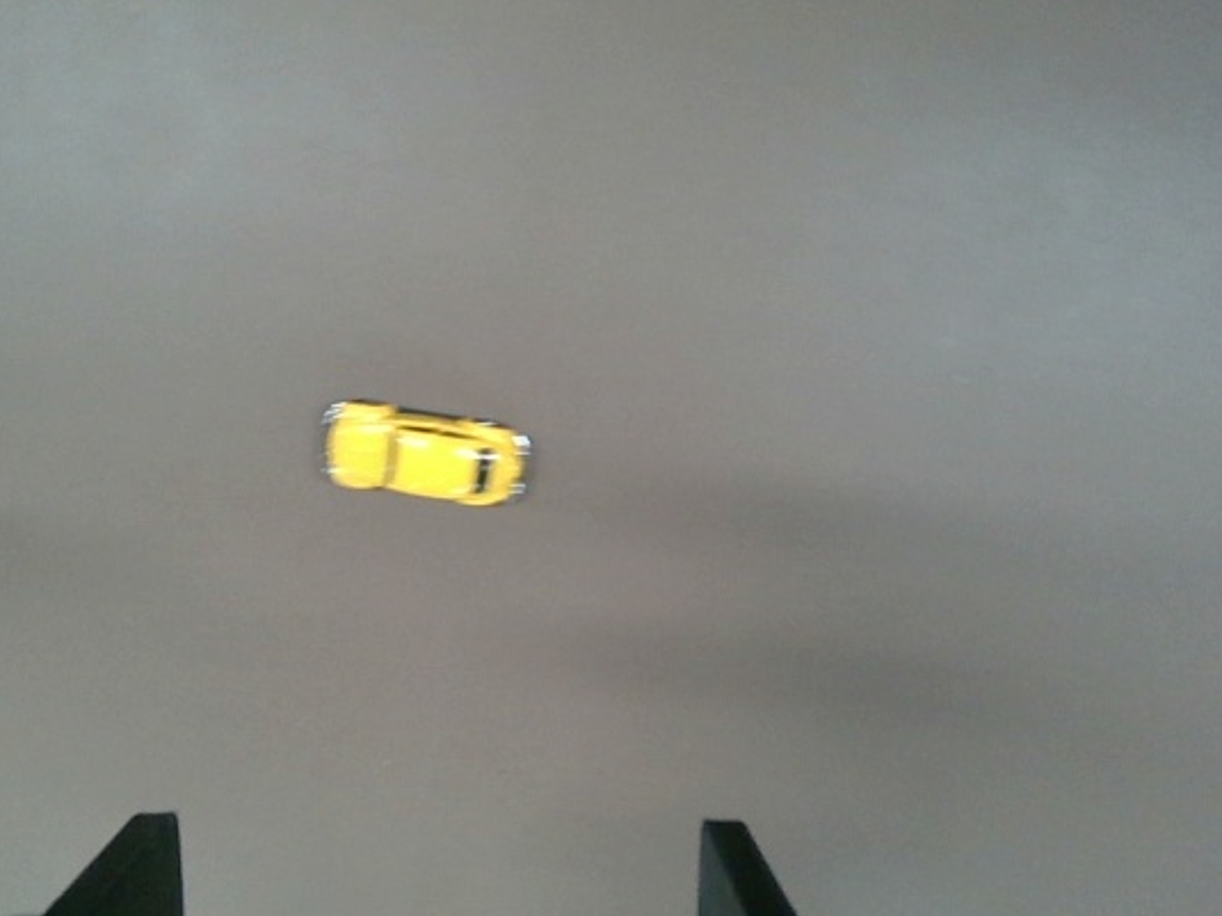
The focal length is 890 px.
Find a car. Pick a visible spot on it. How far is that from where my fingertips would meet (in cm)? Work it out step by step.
Where the fingertips would meet: pixel (447, 839), depth: about 16.4 cm
Car: pixel (380, 446), depth: about 47.6 cm
Forward = object depth - fingertip depth = 47.6 - 16.4 = 31.2 cm
Right of the fingertips: about -5.7 cm
Down from the fingertips: about -9.8 cm
Straight-line distance = sqrt(forward^2 + right^2 + down^2) = sqrt(31.2^2 + (-5.7)^2 + (-9.8)^2) = 33.2 cm
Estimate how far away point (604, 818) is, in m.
0.567
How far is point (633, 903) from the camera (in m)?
0.584
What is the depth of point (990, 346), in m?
0.486
